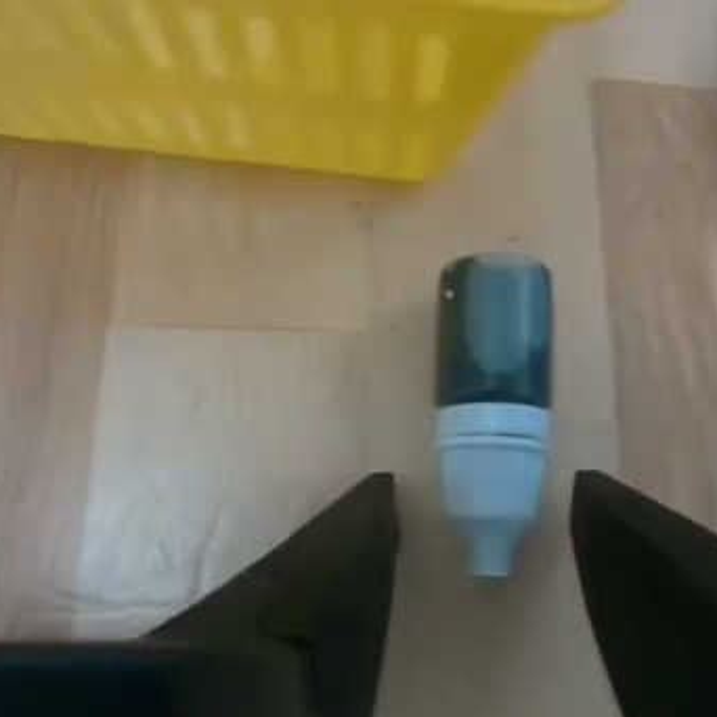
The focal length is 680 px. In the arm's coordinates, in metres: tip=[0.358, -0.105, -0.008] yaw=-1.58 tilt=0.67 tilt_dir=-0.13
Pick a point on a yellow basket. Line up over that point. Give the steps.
Yellow basket: pixel (172, 84)
Where the gripper would land: (491, 502)
Gap right in the picture ≈ -0.049 m
Gap up in the picture ≈ 0.055 m
Picture right, in the arm's axes = (cos(yaw), sin(yaw)) = (cos(-1.58), sin(-1.58)) = (-0.009, -1.000)
Picture up, in the arm's axes = (-sin(yaw), cos(yaw)) = (1.000, -0.009)
Move = gap right · picture right + gap up · picture up = -0.049 · (-0.009, -1.000) + 0.055 · (1.000, -0.009) = (0.055, 0.049) m
Target = tip + move = (0.358, -0.105) + (0.055, 0.049) = (0.413, -0.056) m
Distance to move = √(0.055² + 0.049²) = 0.074 m
Already lined up (within 0.02 m)? 0.074 ≥ 0.02, so no
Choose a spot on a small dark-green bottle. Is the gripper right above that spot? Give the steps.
Small dark-green bottle: pixel (495, 357)
Where the gripper would land: (491, 502)
Gap right in the picture ≈ -0.001 m
Gap up in the picture ≈ 0.020 m
Picture right, in the arm's axes = (cos(yaw), sin(yaw)) = (cos(-1.58), sin(-1.58)) = (-0.009, -1.000)
Picture up, in the arm's axes = (-sin(yaw), cos(yaw)) = (1.000, -0.009)
Move = gap right · picture right + gap up · picture up = -0.001 · (-0.009, -1.000) + 0.020 · (1.000, -0.009) = (0.020, 0.001) m
Target = tip + move = (0.358, -0.105) + (0.020, 0.001) = (0.378, -0.104) m
Distance to move = √(0.020² + 0.001²) = 0.02002 m
Lined up (within 0.02 m)? 0.02002 ≥ 0.02, so no
